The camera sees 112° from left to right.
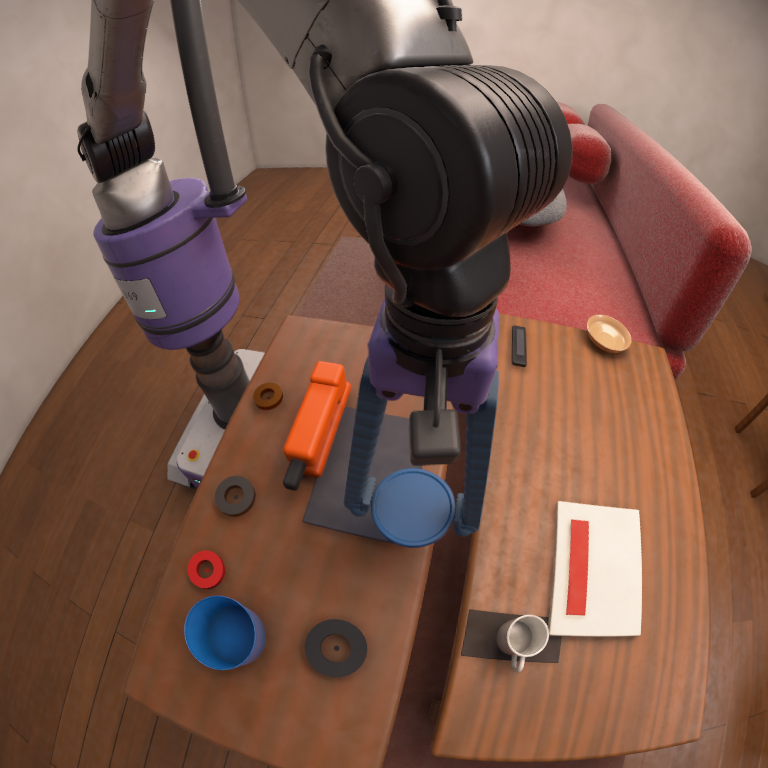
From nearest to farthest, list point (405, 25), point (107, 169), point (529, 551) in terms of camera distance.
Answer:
1. point (405, 25)
2. point (107, 169)
3. point (529, 551)

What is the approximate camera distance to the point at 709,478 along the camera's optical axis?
1.349 m

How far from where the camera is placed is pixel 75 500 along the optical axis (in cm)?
133.1

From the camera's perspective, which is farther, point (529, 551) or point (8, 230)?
point (8, 230)

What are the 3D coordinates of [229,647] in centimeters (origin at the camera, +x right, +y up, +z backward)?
(-21.8, -37.1, -43.8)

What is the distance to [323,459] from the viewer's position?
611 millimetres

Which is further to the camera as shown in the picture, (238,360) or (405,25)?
(238,360)

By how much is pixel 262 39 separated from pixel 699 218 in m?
3.510

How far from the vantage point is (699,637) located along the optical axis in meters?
0.631

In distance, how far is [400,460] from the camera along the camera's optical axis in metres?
0.623

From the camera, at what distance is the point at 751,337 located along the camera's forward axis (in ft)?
6.347

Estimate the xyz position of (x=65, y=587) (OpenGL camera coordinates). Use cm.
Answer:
(-130.9, -83.6, -108.5)

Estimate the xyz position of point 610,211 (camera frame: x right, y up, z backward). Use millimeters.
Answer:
(1329, 1012, -1890)

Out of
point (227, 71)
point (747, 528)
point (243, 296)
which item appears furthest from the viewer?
point (227, 71)

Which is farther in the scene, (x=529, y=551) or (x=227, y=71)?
(x=227, y=71)

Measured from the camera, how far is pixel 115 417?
1.611m

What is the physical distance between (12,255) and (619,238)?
3223 millimetres

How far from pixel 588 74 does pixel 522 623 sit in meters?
3.507

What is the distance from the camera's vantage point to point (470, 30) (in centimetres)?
209.3

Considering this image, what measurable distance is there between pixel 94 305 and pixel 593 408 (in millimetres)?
2682

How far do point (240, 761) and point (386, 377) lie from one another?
4.606 feet

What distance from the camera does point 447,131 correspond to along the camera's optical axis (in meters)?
0.104

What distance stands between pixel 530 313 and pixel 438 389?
139.3 cm
